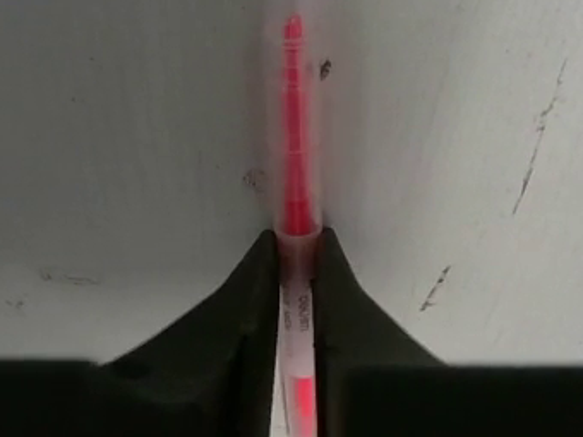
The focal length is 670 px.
depth at the spot at pixel [431, 146]: 13.0 centimeters
the spot at pixel [407, 112] distance from viewpoint: 12.4 centimeters
viewer distance to the spot at pixel [390, 311]: 16.2 centimeters
measured depth of the spot at pixel [455, 60]: 11.7 centimeters
Distance (the spot at pixel [455, 60], the spot at pixel [431, 146]): 1.9 centimeters
sensor-to-spot at pixel [330, 91] distance: 12.2 centimeters
